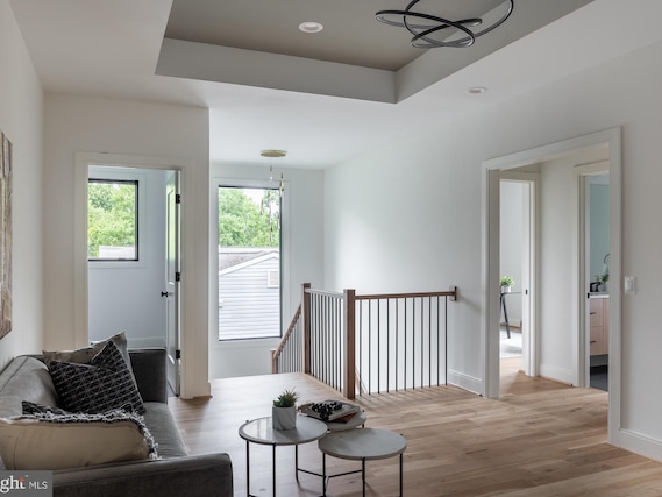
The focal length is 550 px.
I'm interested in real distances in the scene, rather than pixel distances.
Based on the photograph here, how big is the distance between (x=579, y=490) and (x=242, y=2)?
345 centimetres

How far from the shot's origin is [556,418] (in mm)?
4260

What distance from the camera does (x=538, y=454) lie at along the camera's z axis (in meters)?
3.50

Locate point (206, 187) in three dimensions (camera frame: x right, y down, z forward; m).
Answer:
(-1.09, -0.53, 4.90)

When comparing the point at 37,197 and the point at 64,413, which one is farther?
the point at 37,197

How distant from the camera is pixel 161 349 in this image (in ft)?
11.5

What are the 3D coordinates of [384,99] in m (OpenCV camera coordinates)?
(0.45, -1.26, 4.69)

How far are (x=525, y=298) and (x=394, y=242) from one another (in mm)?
1575

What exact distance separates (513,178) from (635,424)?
9.36 feet

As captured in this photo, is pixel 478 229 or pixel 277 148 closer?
pixel 478 229

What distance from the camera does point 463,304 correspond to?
5182 millimetres

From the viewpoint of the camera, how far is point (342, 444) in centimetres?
255

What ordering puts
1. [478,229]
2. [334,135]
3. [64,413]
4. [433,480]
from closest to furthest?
[64,413] → [433,480] → [478,229] → [334,135]

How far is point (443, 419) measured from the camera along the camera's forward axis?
426 cm

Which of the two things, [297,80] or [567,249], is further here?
[567,249]

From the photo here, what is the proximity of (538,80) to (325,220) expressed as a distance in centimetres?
470

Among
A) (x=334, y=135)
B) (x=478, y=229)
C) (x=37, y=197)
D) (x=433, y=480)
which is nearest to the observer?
(x=433, y=480)

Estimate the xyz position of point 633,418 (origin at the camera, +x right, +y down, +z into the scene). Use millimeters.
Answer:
(1959, 1100, 3547)

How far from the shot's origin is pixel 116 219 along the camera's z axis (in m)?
7.51

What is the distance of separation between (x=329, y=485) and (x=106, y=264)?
17.6 feet

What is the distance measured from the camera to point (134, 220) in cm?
757

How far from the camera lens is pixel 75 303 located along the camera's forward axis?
458 cm

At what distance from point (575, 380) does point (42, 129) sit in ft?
17.0
